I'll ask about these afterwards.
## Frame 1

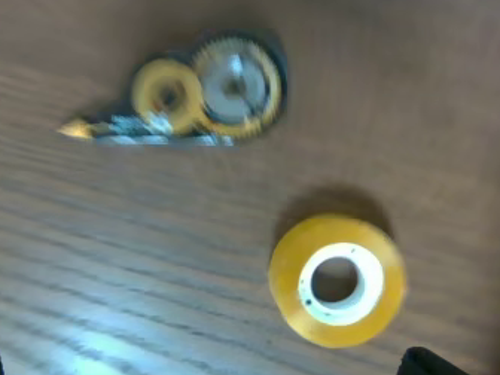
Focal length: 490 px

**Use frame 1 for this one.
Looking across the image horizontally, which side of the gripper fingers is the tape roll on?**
right

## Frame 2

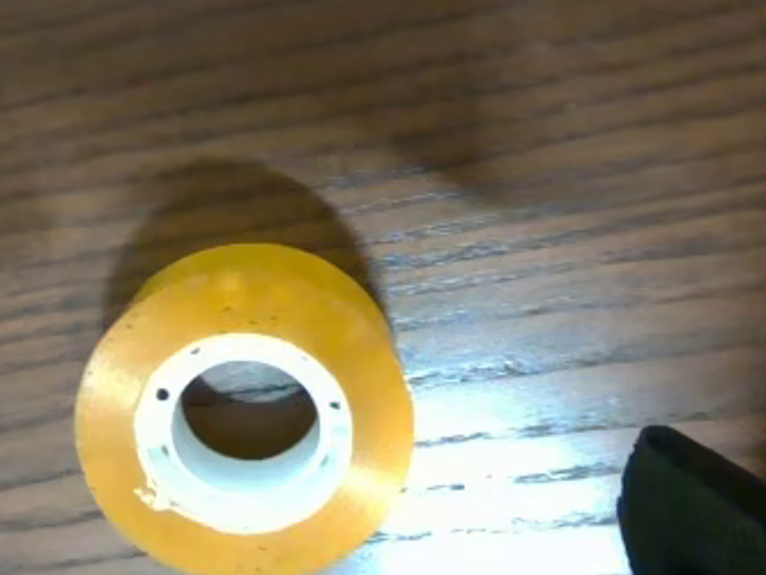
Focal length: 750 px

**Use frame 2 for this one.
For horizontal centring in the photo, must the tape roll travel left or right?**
right

